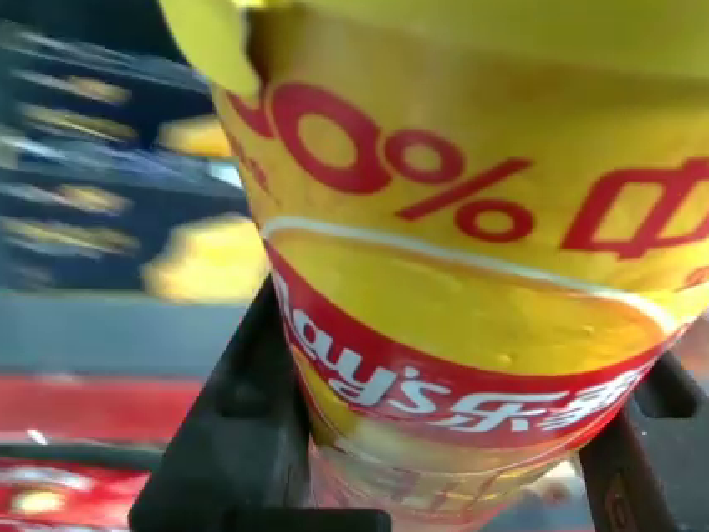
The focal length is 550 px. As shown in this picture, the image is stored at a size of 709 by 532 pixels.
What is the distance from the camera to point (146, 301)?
38.7cm

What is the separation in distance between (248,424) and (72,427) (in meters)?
0.312

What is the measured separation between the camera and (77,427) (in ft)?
1.135

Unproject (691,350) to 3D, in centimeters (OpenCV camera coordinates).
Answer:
(30.6, 7.7, 47.5)

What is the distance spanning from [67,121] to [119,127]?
1.27 inches

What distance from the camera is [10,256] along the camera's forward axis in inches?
13.19

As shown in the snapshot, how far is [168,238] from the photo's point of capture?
350mm

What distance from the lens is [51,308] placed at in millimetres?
366

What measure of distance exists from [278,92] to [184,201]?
11.92 inches

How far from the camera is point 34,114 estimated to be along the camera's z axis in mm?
390

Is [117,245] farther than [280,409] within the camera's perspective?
Yes

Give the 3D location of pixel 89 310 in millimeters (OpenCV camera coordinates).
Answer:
(-172, 29, 374)

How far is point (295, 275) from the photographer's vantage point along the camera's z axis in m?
0.064

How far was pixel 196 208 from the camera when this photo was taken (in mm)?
339

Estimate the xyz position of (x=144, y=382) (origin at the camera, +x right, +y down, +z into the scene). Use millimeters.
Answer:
(-129, 72, 353)

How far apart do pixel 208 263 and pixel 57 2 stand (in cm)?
26.0

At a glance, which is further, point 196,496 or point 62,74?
point 62,74

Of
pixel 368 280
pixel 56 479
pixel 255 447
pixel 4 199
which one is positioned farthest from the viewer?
pixel 56 479

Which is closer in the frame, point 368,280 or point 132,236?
point 368,280

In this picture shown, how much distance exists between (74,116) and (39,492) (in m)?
0.381

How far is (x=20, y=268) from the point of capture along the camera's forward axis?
343 mm

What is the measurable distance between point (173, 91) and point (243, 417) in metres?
0.368

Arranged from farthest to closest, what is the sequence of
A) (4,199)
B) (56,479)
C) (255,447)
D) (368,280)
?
(56,479) > (4,199) > (255,447) > (368,280)
